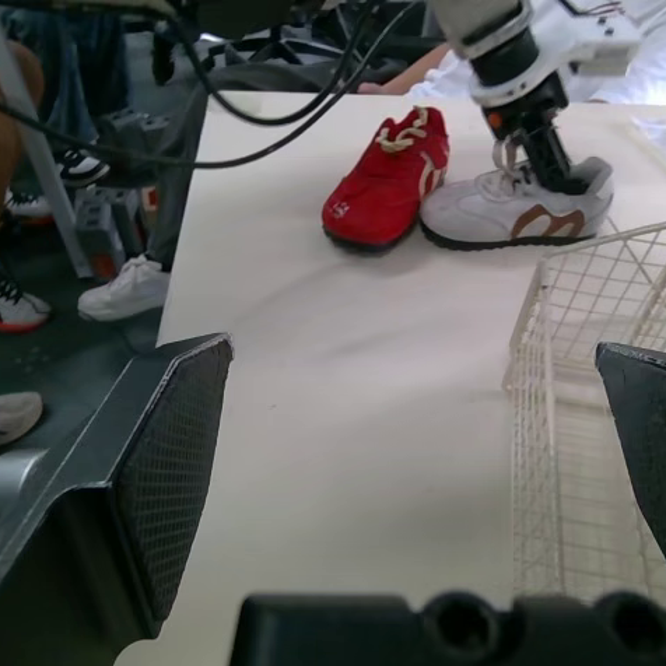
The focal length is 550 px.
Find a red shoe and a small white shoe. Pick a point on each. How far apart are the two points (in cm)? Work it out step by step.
Red shoe: at (371, 210), depth ≈ 42.8 cm
Small white shoe: at (493, 210), depth ≈ 43.0 cm
Offset in the image plane ≈ 9.6 cm
Depth offset = 43.0 - 42.8 = 0.2 cm
Distance = √(offset in the image plane² + depth offset²) = √(9.6² + 0.2²) = 9.6 cm
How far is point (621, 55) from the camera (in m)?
0.38
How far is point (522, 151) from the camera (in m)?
0.47
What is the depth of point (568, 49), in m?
0.37
